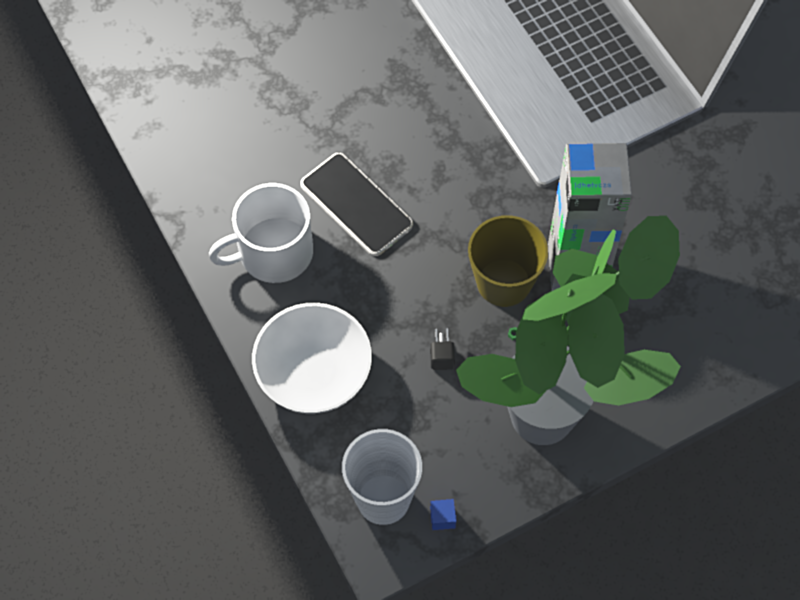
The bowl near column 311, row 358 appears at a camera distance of 5.8 feet.
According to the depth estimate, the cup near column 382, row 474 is 5.6 feet from the camera.
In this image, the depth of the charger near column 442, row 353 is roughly 5.7 feet.
